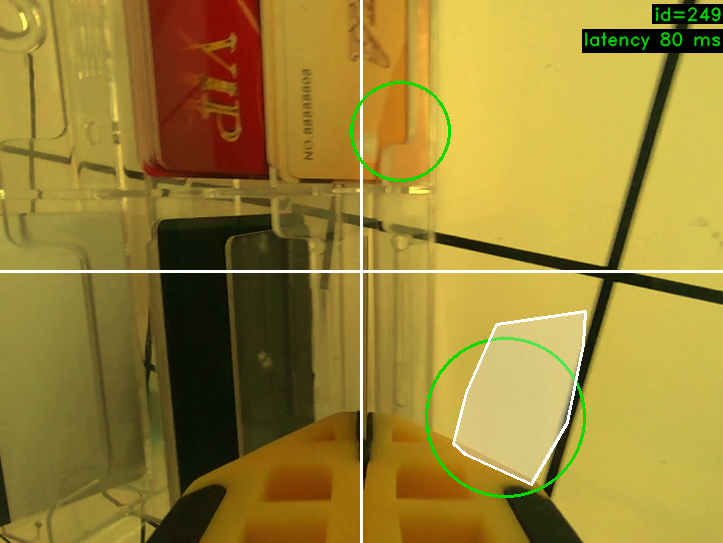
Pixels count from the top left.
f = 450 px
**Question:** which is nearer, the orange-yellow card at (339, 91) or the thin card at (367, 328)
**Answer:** The orange-yellow card.

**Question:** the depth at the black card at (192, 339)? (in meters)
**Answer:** ~0.118m.

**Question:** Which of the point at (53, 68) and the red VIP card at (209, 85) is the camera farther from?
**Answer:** The point at (53, 68).

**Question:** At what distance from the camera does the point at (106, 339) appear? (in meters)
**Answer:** ~0.123m.

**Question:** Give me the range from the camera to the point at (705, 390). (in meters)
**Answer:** ~0.132m.

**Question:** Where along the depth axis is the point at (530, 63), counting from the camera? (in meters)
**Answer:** ~0.139m.

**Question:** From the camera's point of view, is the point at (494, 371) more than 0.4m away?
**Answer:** No.

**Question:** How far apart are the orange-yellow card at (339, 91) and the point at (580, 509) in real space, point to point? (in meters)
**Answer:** ~0.159m.

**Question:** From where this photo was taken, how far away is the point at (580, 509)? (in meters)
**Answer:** ~0.153m.

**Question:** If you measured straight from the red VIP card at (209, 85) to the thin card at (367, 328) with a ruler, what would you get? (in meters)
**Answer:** ~0.092m.

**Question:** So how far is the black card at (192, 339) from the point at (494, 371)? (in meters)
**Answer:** ~0.102m.

